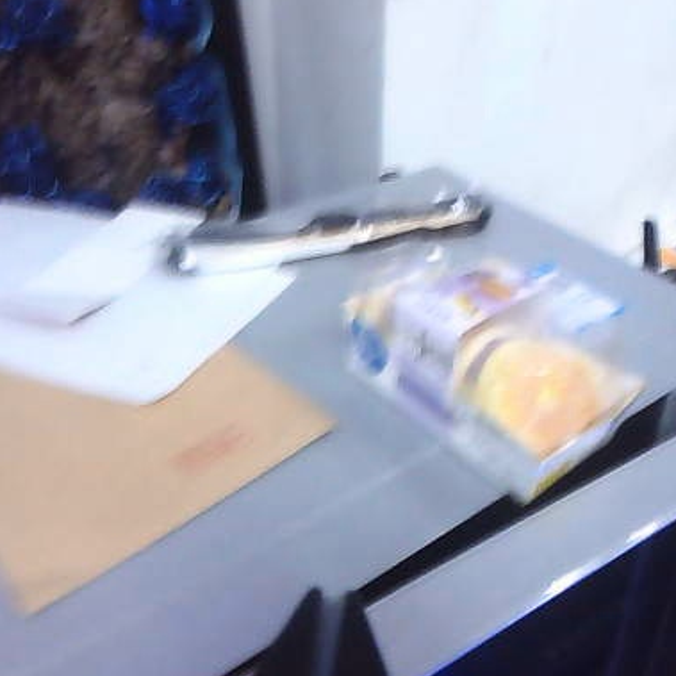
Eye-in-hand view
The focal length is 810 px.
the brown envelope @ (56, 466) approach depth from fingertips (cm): 19.8
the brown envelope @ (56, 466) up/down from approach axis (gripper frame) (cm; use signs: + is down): 15.9
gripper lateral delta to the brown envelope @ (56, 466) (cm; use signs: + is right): -14.4
